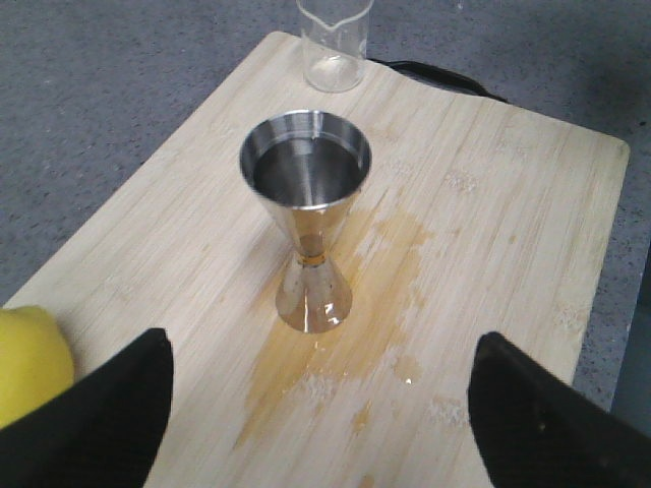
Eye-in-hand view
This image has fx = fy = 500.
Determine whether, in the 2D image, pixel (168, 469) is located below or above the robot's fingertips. Below
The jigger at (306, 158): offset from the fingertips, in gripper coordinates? Left 6 millimetres, then up 29 millimetres, then forward 88 millimetres
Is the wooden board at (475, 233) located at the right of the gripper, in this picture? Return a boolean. True
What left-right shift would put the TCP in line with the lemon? Left 113 millimetres
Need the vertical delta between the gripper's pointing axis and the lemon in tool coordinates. Down 53 millimetres
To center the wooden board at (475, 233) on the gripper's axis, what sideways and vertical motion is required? Right 91 millimetres, then down 37 millimetres
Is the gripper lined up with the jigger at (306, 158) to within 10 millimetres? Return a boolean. False
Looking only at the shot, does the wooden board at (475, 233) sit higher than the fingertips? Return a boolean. True
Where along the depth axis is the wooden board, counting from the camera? ~295 millimetres
